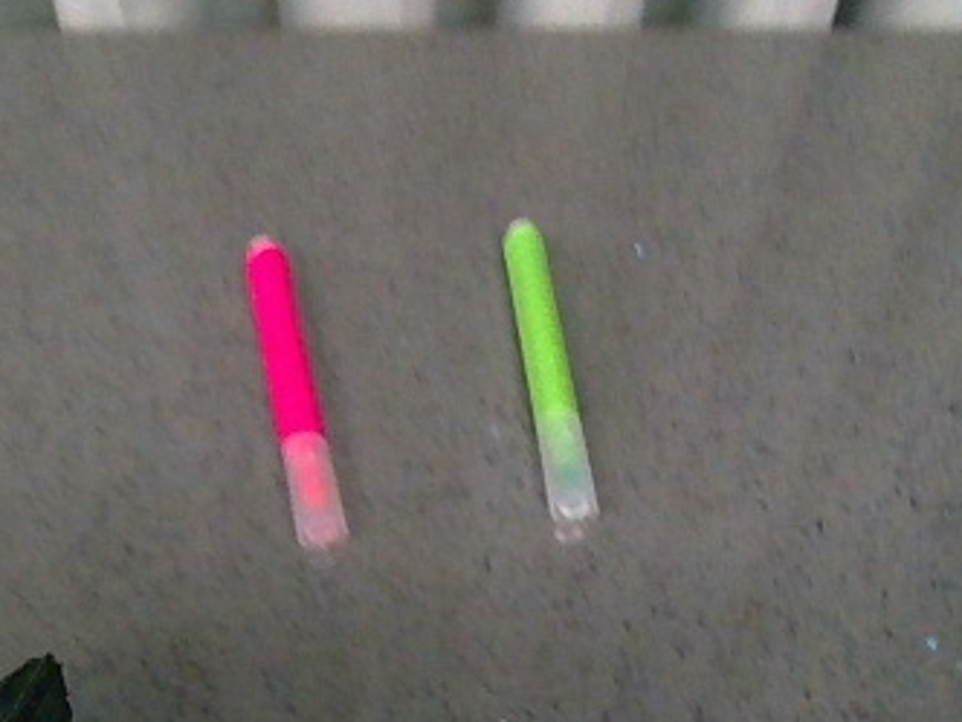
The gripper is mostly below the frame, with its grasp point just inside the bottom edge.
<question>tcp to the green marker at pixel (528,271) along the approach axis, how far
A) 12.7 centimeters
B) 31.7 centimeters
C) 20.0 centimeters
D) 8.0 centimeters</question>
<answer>B</answer>
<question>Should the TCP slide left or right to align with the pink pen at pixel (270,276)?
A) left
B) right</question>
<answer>A</answer>
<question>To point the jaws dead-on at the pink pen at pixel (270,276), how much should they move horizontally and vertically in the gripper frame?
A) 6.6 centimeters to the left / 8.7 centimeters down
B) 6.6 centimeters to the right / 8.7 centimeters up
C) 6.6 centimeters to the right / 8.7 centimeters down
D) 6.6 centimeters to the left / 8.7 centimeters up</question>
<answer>A</answer>
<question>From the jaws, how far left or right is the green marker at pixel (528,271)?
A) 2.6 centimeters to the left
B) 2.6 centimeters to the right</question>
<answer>B</answer>
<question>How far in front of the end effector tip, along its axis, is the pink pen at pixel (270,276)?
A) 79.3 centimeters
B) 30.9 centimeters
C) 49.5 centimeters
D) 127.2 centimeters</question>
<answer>B</answer>
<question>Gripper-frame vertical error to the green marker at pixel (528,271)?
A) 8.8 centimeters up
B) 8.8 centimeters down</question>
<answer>B</answer>
